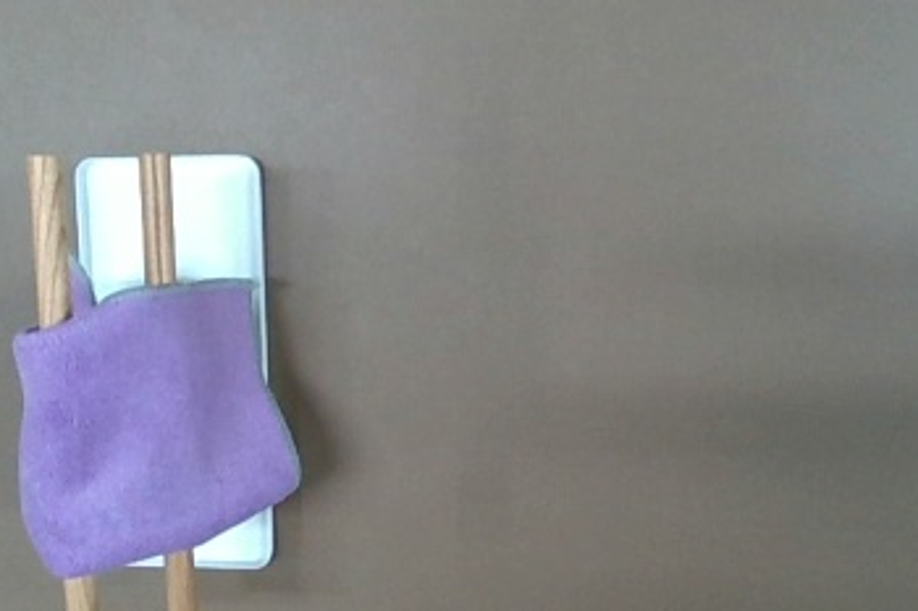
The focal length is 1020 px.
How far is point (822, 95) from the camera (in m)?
0.542
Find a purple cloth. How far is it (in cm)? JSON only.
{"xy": [156, 444], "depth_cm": 47.6}
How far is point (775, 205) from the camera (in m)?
0.551
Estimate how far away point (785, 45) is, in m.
0.541
